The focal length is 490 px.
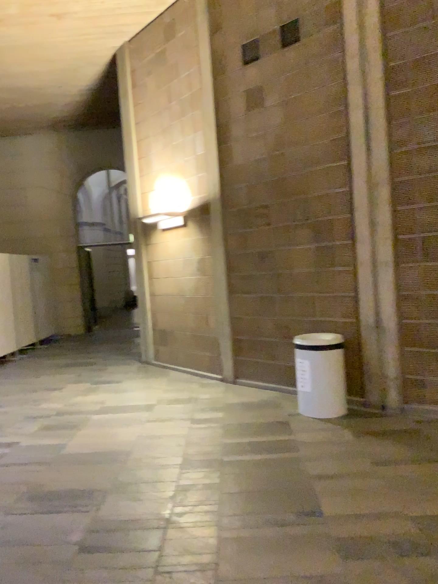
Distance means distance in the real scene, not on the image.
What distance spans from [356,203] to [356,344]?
1.36m

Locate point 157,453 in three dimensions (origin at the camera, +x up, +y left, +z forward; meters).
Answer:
(-1.32, 0.47, 3.81)

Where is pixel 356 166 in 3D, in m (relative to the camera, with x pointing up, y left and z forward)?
(1.11, -1.29, 4.54)

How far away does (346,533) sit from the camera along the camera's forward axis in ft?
8.37

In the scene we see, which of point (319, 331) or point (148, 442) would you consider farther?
point (319, 331)

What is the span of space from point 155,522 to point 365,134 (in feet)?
11.9

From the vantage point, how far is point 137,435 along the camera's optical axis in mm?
4230

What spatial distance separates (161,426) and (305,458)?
1.46 metres

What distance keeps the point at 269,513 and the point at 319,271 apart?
2.66 meters

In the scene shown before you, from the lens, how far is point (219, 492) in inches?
122

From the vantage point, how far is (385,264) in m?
4.41

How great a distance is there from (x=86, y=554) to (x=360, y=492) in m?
1.62

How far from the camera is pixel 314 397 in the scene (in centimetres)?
448

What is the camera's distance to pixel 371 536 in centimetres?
252

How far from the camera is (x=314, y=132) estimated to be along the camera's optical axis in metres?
4.83

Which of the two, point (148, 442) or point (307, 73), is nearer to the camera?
point (148, 442)

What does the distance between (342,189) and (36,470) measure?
141 inches

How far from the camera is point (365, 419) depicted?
428cm

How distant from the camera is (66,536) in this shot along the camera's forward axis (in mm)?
2715

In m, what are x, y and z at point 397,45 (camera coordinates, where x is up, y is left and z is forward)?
(2.09, -1.56, 4.24)
